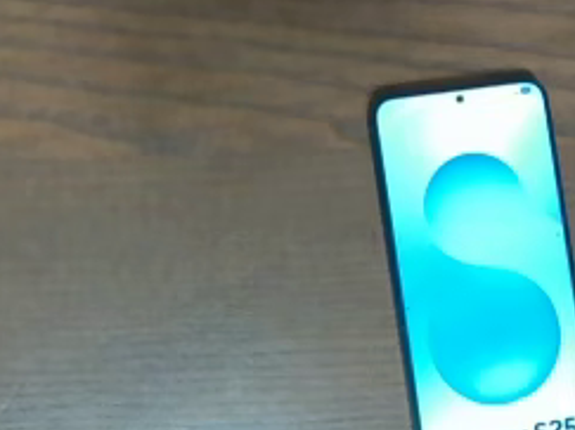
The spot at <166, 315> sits thirty centimetres from the camera.
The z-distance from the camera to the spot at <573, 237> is thirty-three centimetres.
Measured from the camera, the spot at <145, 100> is thirty-one centimetres away.
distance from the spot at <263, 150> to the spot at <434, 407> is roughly twelve centimetres
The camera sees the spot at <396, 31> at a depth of thirty-two centimetres.
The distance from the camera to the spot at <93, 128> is thirty centimetres.
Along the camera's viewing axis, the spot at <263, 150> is thirty-one centimetres out.
